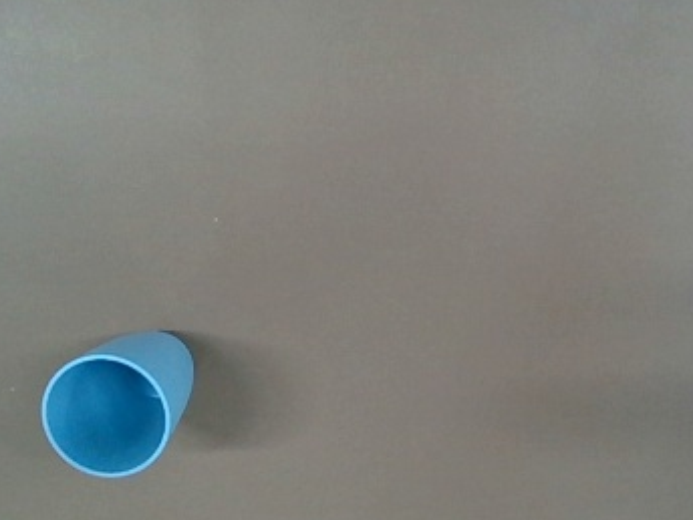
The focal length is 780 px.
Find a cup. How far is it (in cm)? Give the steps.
Pixel: (115, 402)
Endpoints: (50, 443), (193, 372)
Size in pixels = √((193 - 50)² + (443 - 372)²) = 160 px
Real size ≈ 10.1 cm
Distance from the camera = focal length × real size / size in pixels = 780 × 10.1 / 160 = 49.2 cm
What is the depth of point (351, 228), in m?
0.547
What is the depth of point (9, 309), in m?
0.563
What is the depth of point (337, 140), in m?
0.535
